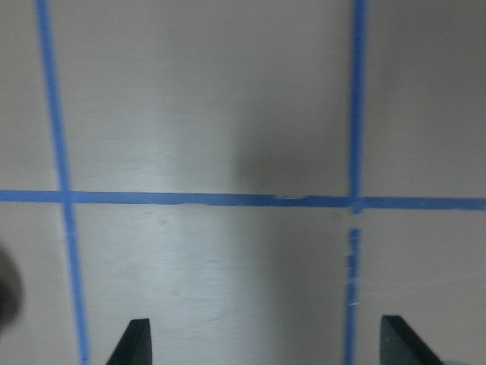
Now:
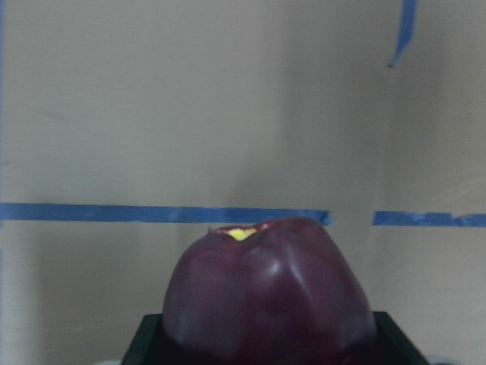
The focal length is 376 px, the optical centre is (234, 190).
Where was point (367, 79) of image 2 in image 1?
out of view
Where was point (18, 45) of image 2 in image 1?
out of view
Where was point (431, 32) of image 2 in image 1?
out of view
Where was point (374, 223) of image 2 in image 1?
out of view
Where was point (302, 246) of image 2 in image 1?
out of view
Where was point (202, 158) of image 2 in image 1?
out of view
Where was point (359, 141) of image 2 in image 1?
out of view
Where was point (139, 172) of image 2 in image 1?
out of view
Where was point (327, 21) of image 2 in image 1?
out of view
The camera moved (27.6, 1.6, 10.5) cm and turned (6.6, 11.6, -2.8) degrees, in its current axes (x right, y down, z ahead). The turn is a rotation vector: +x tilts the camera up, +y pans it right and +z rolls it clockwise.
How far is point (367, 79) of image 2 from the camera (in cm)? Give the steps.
Match in image 1: out of view, so can't triangulate
Estimated depth ≈ 24.0 cm
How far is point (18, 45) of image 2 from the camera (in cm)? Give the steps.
Match in image 1: out of view, so can't triangulate
Estimated depth ≈ 20.7 cm
